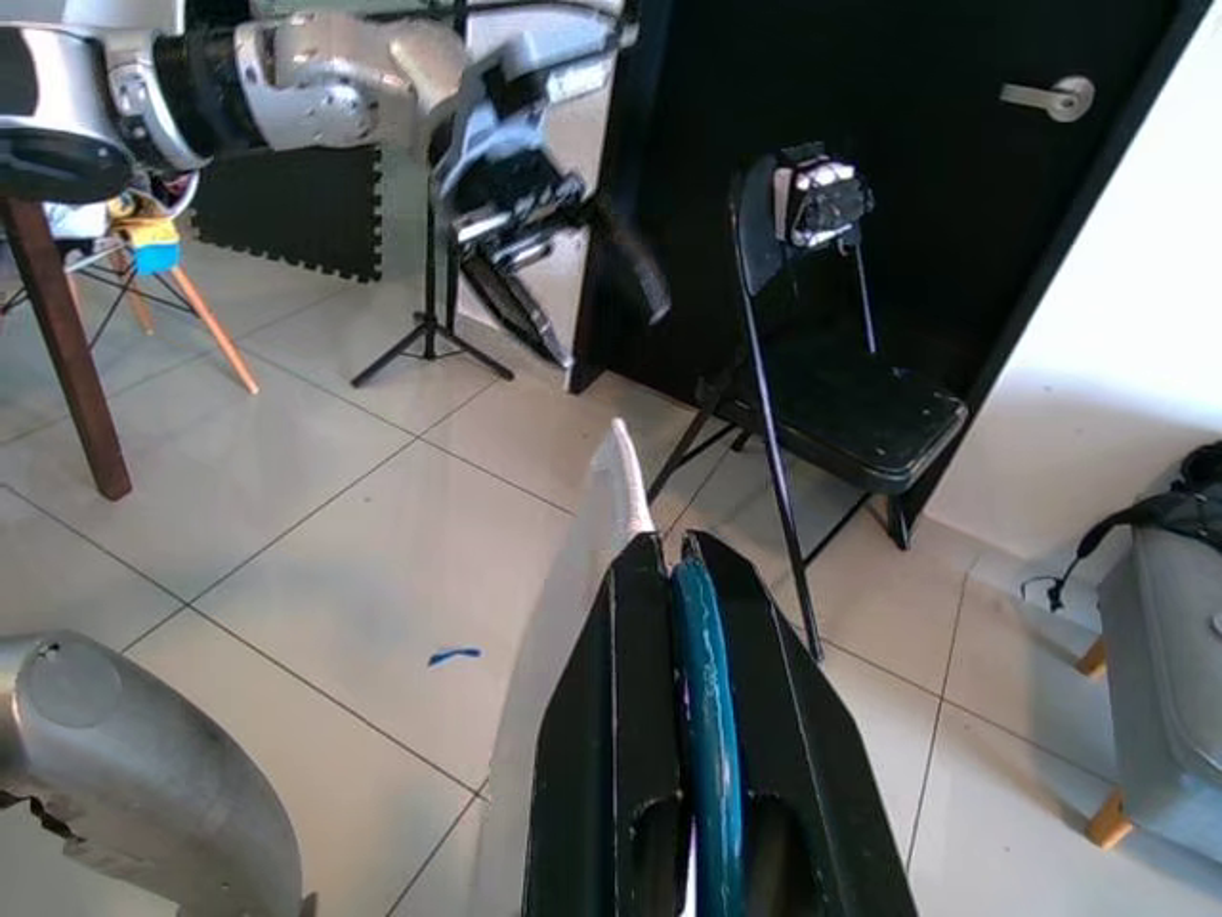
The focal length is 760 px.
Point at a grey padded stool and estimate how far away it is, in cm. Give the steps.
Pixel: (1159, 600)
Edges: (1149, 528), (1149, 830)
Span in pixels = 830 - 528 = 302 px
Physical span ~ 40.0 cm
Distance = focal length * physical span / span in pixels = 760 * 40.0 / 302 = 100.7 cm
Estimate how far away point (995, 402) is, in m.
1.257
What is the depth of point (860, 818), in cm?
6.6
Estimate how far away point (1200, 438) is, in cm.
112.9
